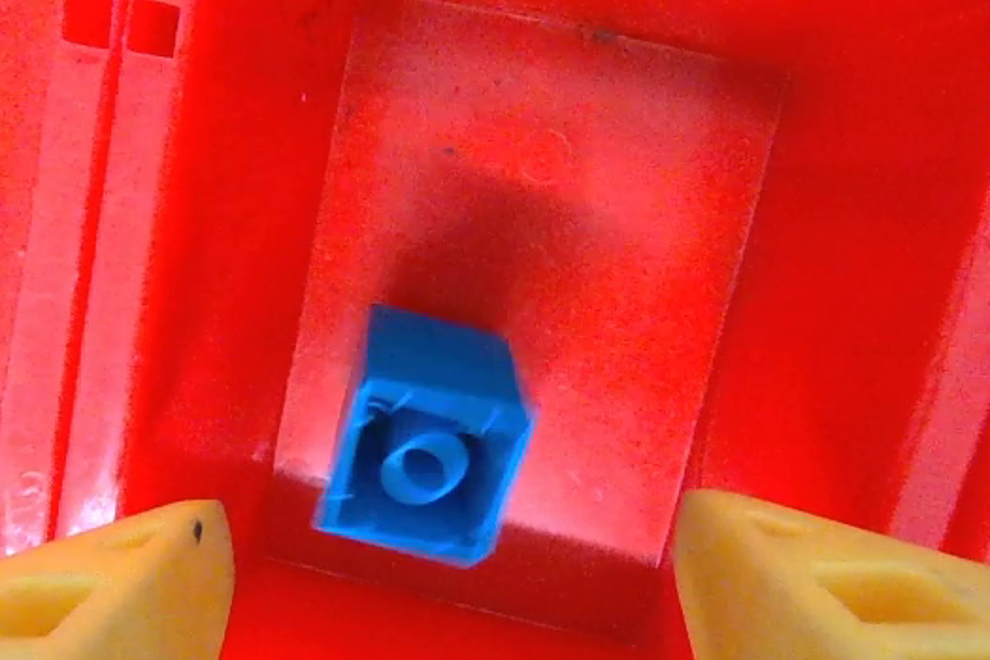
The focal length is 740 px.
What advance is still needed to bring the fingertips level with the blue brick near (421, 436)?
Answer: 37 millimeters.
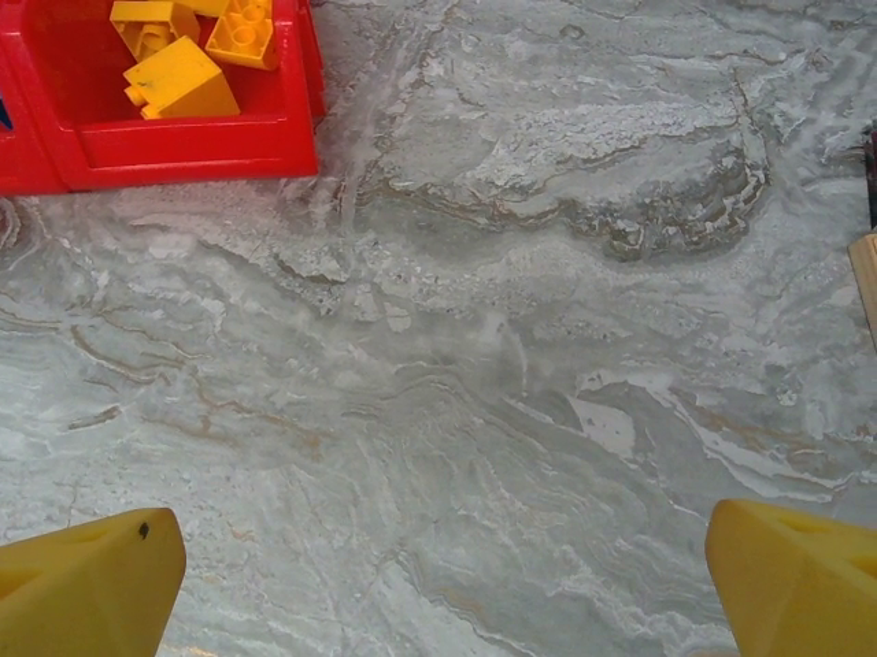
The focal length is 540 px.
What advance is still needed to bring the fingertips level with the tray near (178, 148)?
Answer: 189 millimeters.
